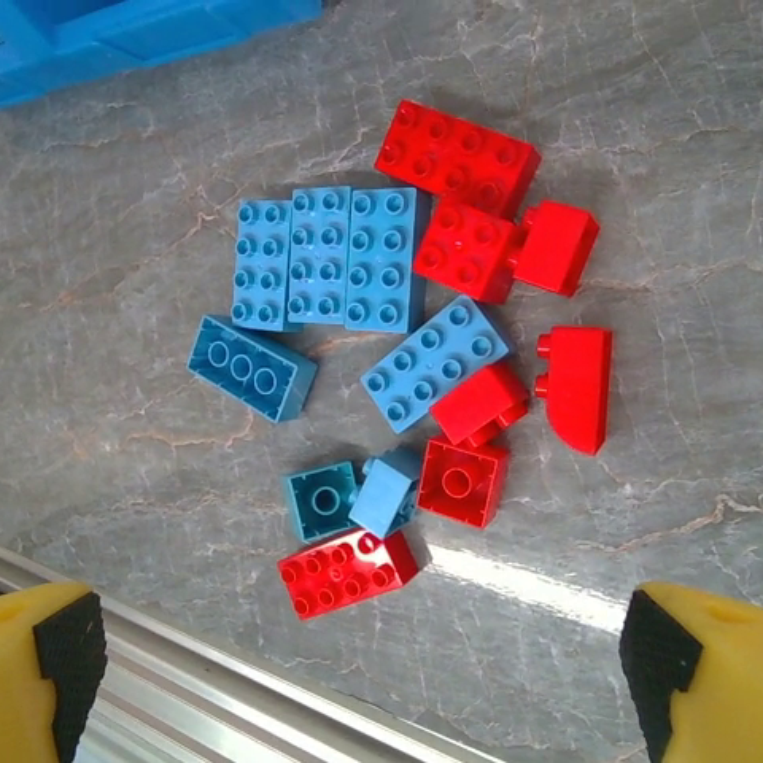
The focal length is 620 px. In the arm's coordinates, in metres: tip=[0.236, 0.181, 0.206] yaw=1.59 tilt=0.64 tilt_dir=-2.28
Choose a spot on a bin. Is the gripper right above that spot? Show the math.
Bin: pixel (85, 48)
Where the gripper would land: (569, 453)
Gap right in the image ≈ -0.234 m
Gap up in the image ≈ 0.193 m
Image right, in the arm's axes = (cos(yaw), sin(yaw)) = (cos(1.59), sin(1.59)) = (-0.019, 1.000)
Image up, in the arm's axes = (-sin(yaw), cos(yaw)) = (-1.000, -0.019)
Move = gap right × image right + gap up × image up = -0.234 × (-0.019, 1.000) + 0.193 × (-1.000, -0.019) = (-0.189, -0.238) m
New position = tip + move = (0.236, 0.181) + (-0.189, -0.238) = (0.047, -0.057) m
Distance to move = √((-0.189)² + (-0.238)²) = 0.304 m
Lined up (within 0.02 m)? 0.304 ≥ 0.02, so no
